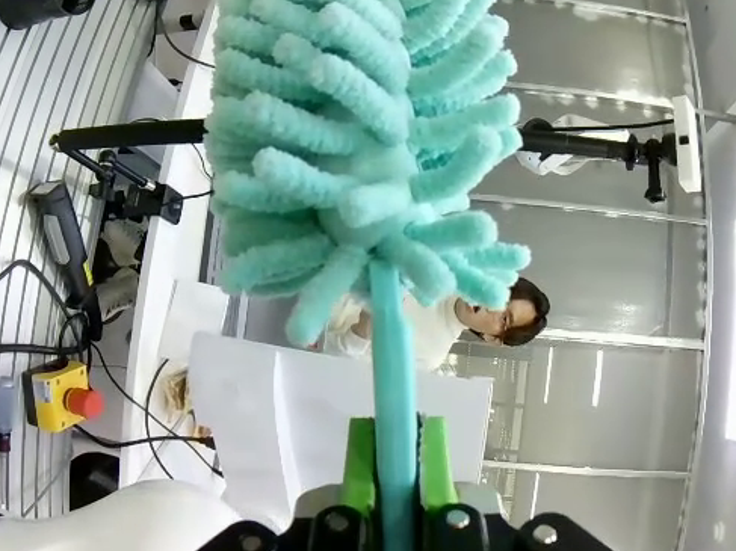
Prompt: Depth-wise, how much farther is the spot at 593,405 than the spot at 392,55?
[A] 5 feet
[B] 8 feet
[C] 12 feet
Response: [B]

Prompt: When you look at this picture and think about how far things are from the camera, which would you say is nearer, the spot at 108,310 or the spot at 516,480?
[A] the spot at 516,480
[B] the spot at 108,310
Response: [B]

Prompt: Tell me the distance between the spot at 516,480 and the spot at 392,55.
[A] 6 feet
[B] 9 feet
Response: [B]

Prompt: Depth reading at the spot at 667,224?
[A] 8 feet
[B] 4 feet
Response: [A]

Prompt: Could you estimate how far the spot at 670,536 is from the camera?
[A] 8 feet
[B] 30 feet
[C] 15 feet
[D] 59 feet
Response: [A]

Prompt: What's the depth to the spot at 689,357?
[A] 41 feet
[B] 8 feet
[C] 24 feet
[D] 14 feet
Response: [B]

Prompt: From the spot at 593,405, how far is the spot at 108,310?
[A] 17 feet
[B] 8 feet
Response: [B]

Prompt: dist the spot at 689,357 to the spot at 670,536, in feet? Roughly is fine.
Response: 3 feet

